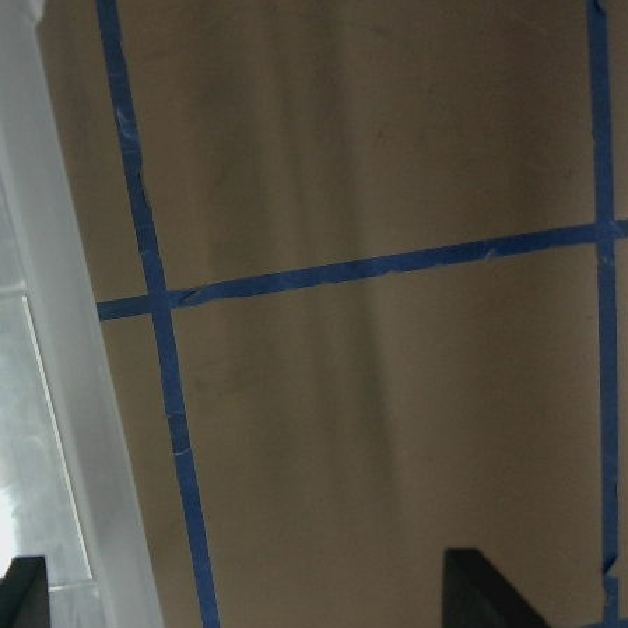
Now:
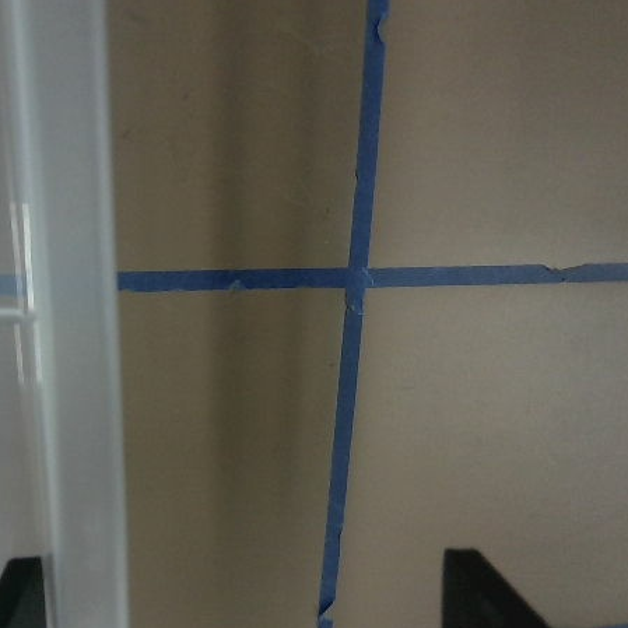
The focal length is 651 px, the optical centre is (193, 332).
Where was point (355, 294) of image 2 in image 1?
[606, 247]
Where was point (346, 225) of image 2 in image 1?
[589, 183]
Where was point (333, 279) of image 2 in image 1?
[583, 235]
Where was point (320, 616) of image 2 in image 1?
[605, 573]
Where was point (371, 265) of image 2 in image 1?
[617, 216]
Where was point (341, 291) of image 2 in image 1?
[592, 246]
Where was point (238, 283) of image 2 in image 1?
[493, 251]
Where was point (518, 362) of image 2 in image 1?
out of view
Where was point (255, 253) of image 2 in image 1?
[506, 222]
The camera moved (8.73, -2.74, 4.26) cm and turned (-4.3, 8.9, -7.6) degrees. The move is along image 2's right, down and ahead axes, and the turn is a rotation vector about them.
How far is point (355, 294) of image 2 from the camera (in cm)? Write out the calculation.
Same point in image 1: (606, 247)
Lens distortion: small
Corrected for the turn = (606, 247) rotated by (4.3, -8.9, 7.6) degrees = (489, 251)
Parallax in x = 489 - 355 = 134 px
Pixels from centre = 489 - 193 = 296 px
Depth = (focal length * move right - pixels from centre * move ahead) / parallax = (651 * 8.73 - 296 * 4.26) / 134 = (5683.23 - 1260.96) / 134 = 4422.27 / 134 = 33.0 cm
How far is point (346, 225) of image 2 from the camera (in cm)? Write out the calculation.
Same point in image 1: (589, 183)
Lens distortion: small
Corrected for the turn = (589, 183) rotated by (4.3, -8.9, 7.6) degrees = (485, 189)
Parallax in x = 485 - 346 = 139 px
Pixels from centre = 485 - 193 = 292 px
Depth = (focal length * move right - pixels from centre * move ahead) / parallax = (651 * 8.73 - 292 * 4.26) / 139 = (5683.23 - 1243.92) / 139 = 4439.31 / 139 = 31.9 cm
